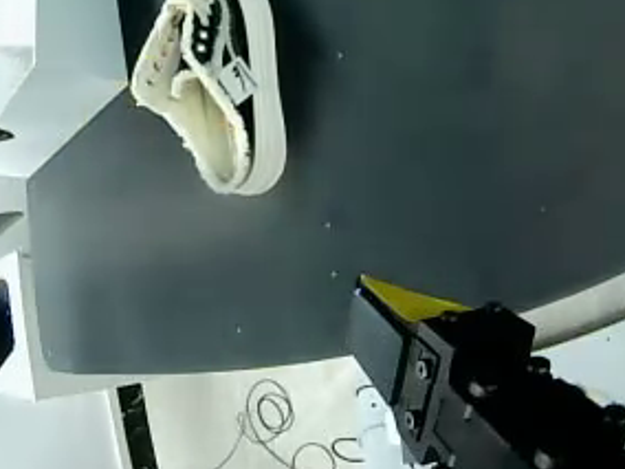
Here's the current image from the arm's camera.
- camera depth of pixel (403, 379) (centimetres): 10.1
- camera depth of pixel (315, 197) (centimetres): 40.3
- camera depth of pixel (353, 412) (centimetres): 123.6
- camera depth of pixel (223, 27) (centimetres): 38.2
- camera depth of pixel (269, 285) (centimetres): 43.3
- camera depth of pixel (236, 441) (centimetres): 148.1
